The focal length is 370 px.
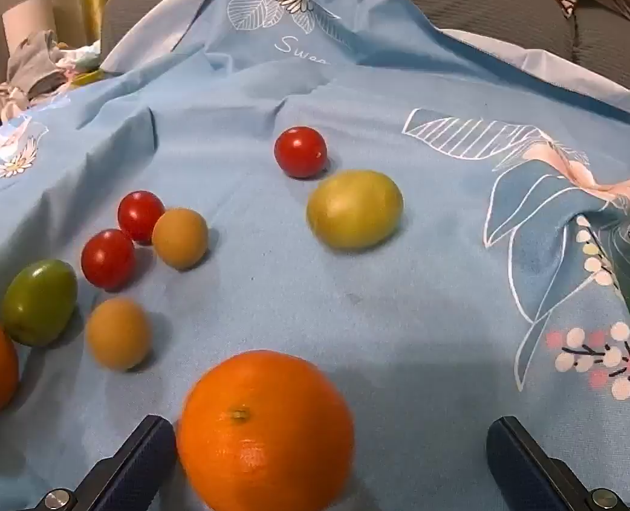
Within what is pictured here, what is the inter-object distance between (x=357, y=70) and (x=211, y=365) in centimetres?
39.0

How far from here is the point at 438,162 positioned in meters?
0.217

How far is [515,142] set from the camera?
0.208m

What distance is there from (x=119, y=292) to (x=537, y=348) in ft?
0.584

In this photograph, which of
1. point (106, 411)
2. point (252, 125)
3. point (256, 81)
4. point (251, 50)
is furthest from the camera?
point (251, 50)

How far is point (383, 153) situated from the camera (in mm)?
225

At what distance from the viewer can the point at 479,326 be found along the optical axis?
0.134m

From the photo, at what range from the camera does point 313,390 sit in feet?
0.259

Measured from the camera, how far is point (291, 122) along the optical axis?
236 millimetres

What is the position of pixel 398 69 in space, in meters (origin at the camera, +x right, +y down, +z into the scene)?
(0.102, -0.244, 0.429)

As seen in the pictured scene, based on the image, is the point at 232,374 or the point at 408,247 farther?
the point at 408,247

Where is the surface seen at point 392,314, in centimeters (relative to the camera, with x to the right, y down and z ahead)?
(3.0, 2.3, 14.1)

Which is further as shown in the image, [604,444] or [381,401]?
[381,401]

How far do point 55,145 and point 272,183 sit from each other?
0.239 meters

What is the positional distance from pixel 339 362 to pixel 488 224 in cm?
10.9

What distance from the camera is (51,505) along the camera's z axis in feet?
0.171

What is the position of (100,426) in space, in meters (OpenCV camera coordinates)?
(-0.078, 0.057, 0.106)

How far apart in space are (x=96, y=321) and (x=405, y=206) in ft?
0.510

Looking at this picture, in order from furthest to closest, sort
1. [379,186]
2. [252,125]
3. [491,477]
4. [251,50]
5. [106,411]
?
[251,50] → [252,125] → [379,186] → [106,411] → [491,477]

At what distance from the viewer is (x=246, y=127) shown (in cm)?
24.0

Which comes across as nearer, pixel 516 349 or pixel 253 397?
pixel 253 397

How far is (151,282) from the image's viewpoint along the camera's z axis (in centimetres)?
15.9

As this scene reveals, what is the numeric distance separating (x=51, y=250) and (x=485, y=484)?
8.86 inches
